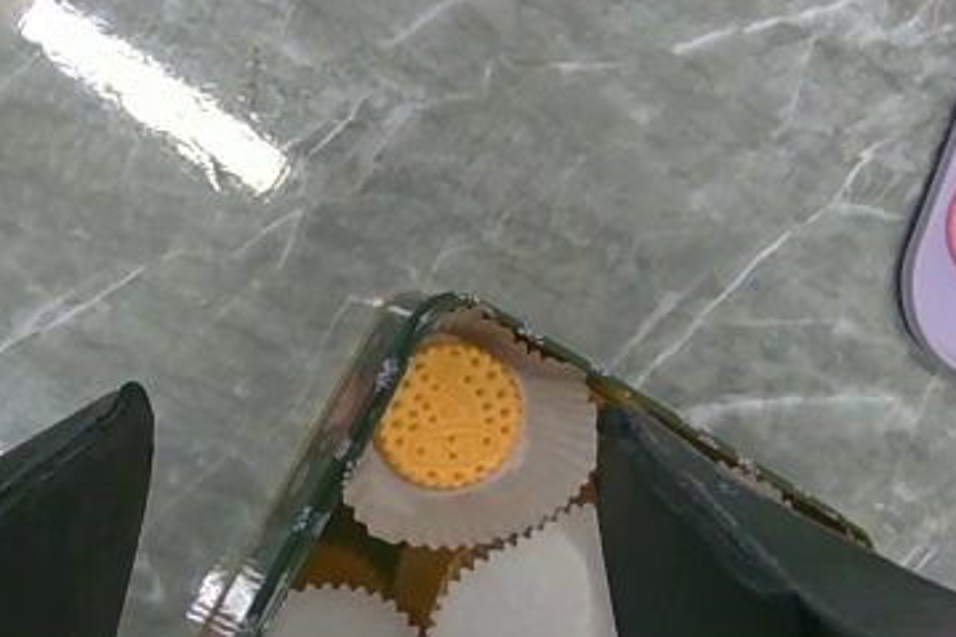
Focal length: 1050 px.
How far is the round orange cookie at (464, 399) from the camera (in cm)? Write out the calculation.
Physical span ≈ 4.7 cm
Opposite edges: (422, 486), (488, 352)
Apparent span = sqrt((488 - 422)^2 + (486 - 352)^2) = 149 px
Depth = focal length * physical span / apparent span = 1050 * 4.7 / 149 = 33.1 cm
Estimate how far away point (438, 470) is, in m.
0.33
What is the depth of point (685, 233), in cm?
36.7
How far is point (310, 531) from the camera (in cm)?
28.4
